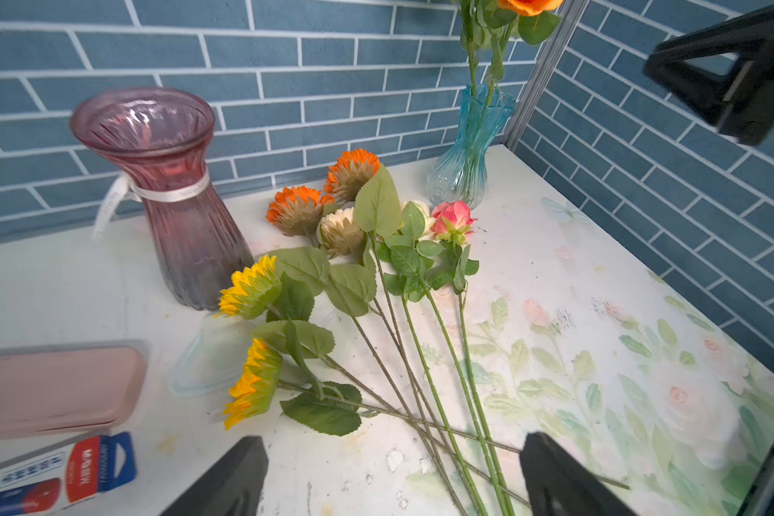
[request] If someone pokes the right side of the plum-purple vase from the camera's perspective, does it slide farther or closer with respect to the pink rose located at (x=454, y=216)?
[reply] Farther.
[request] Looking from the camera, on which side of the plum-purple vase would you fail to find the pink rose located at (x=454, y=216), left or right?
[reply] Left.
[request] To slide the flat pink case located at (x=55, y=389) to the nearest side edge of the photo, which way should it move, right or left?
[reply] Left.
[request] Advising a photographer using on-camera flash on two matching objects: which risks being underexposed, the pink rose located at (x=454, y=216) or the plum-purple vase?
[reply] The pink rose.
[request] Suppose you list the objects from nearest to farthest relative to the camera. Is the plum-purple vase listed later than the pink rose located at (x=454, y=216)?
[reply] No.
